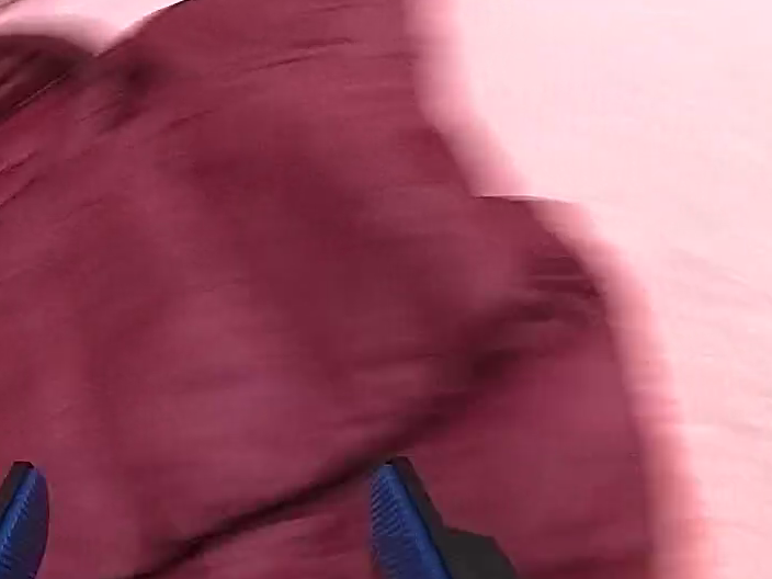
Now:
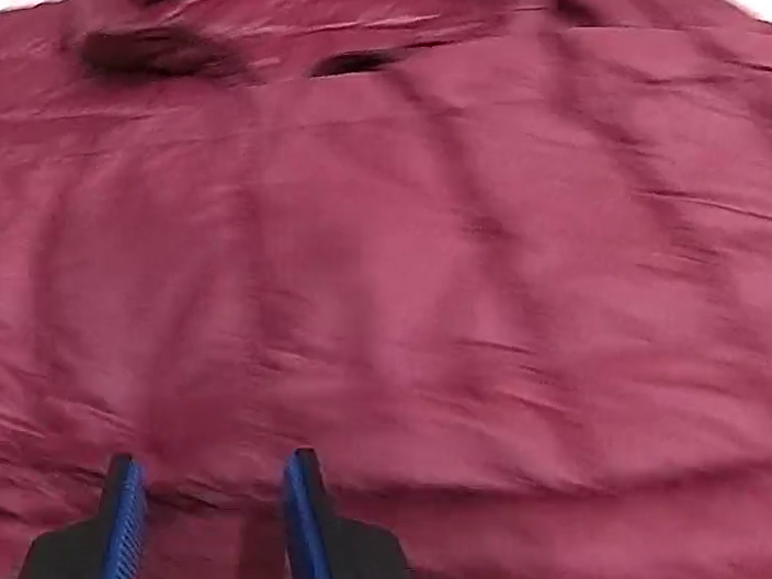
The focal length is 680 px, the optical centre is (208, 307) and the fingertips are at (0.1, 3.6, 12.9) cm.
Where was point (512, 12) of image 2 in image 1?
[75, 124]
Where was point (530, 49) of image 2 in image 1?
[95, 151]
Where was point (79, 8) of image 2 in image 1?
out of view
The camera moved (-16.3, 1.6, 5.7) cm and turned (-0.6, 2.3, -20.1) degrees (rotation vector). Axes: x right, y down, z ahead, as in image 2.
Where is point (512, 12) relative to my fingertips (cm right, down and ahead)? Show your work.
Same point in image 1: (75, 124)
Lens distortion: too large to triangulate
Depth by eye ≈ 23.5 cm
Right of the camera ≈ 12.2 cm
Down from the camera ≈ -11.9 cm
Offset = (right, down, depth) − fingertips = (12.2, -11.9, 23.5) − (0.1, 3.6, 12.9) = (12.1, -15.5, 10.6) cm
Between the fingers? no
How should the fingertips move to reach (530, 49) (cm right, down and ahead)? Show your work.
Same point in image 1: (95, 151)
Lens distortion: too large to triangulate
Depth by eye ≈ 22.0 cm
Right of the camera ≈ 12.0 cm
Down from the camera ≈ -9.6 cm
Offset = (right, down, depth) − fingertips = (12.0, -9.6, 22.0) − (0.1, 3.6, 12.9) = (11.9, -13.2, 9.1) cm
Between the fingers? no
